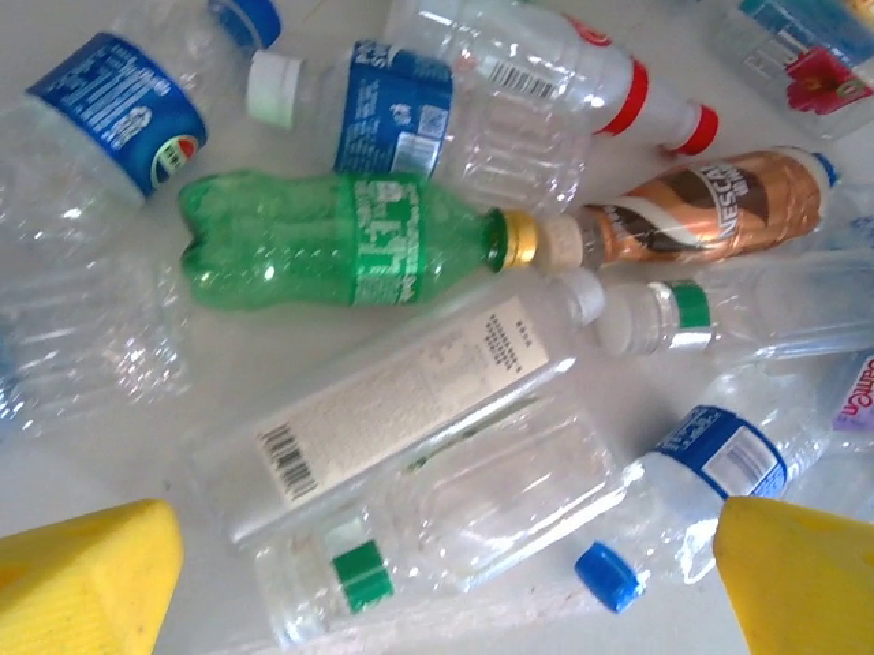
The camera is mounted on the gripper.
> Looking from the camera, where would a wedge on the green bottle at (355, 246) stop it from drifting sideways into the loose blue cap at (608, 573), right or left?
right
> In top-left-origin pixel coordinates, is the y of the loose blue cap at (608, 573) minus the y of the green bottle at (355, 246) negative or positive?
positive
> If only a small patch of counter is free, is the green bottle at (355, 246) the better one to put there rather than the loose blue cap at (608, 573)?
no
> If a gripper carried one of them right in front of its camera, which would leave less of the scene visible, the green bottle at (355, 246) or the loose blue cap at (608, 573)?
the green bottle
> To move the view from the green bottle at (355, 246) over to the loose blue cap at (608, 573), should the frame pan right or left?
right
